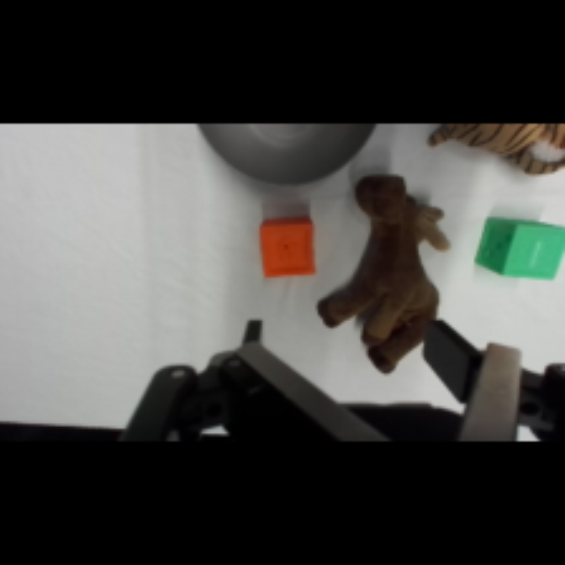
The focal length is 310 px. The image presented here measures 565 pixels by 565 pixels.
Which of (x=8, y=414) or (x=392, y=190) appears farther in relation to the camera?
(x=8, y=414)

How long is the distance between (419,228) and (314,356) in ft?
0.70

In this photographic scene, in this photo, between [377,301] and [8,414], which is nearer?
[377,301]

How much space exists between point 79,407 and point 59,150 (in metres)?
0.35

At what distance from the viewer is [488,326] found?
1.309 ft

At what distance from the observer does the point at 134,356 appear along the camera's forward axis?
42.2 cm

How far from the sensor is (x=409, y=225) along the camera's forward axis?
0.31m

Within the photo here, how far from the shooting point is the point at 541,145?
0.28 meters

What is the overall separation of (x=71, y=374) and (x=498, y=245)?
1.865 feet

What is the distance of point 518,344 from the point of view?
0.41 metres

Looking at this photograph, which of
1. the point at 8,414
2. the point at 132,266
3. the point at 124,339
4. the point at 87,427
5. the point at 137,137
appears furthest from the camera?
the point at 87,427

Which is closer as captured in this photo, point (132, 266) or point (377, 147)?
point (377, 147)

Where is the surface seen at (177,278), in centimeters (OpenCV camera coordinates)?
(-13.4, -1.0, 38.5)

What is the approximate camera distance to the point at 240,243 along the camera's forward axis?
0.37 metres

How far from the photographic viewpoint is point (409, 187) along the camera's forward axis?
345mm

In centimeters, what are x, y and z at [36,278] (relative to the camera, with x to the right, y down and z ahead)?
(-31.3, -1.0, 38.6)

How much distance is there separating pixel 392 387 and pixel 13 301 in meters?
0.52

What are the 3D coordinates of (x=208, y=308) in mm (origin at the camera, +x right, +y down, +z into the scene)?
(-99, 30, 398)

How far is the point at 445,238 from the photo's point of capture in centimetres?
31.8

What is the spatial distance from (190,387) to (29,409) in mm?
520

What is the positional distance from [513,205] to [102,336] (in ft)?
1.76

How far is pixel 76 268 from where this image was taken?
0.38 metres

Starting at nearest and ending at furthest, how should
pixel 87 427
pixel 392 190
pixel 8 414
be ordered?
pixel 392 190
pixel 8 414
pixel 87 427
